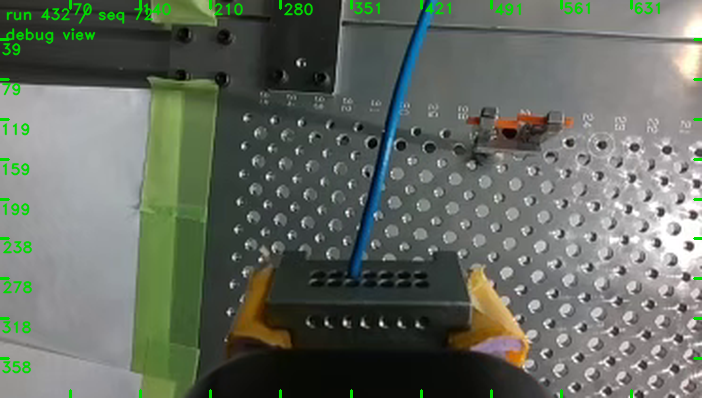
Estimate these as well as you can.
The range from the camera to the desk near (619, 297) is fifteen inches.
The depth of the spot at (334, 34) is fifteen inches.
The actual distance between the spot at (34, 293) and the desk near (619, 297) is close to seventeen inches.
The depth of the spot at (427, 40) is fifteen inches.
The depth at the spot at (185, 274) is sixteen inches.
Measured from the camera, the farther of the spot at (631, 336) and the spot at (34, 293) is the spot at (34, 293).
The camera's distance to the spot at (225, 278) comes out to sixteen inches.
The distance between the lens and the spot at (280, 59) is sixteen inches.
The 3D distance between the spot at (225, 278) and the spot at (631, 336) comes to eleven inches.
